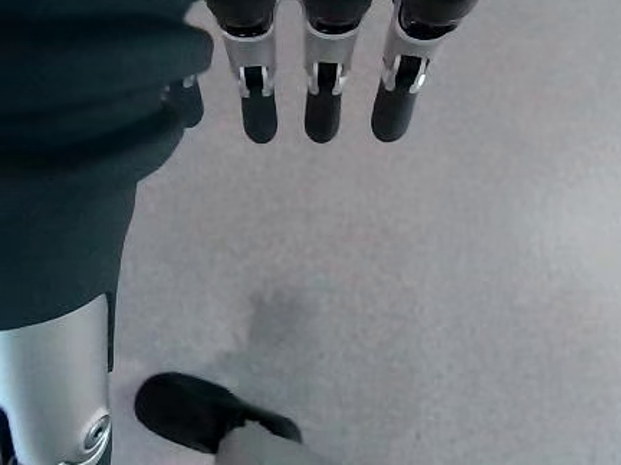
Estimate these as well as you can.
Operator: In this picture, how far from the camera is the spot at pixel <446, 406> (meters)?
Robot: 0.576
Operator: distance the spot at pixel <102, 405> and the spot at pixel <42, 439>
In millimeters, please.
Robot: 15
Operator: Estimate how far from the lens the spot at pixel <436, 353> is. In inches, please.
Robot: 23.3
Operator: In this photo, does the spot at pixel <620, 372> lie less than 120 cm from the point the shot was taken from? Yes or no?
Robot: Yes.
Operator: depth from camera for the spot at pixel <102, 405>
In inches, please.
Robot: 4.4
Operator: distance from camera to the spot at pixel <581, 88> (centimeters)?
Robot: 74.5
